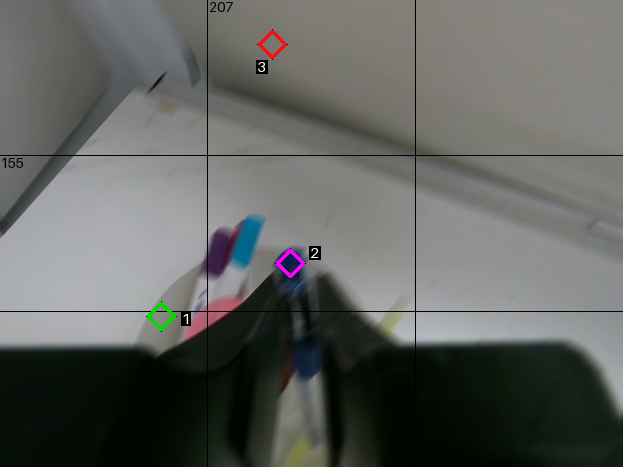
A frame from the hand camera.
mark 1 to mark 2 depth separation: 126 mm
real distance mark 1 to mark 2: 162 mm
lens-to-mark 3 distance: 380 mm
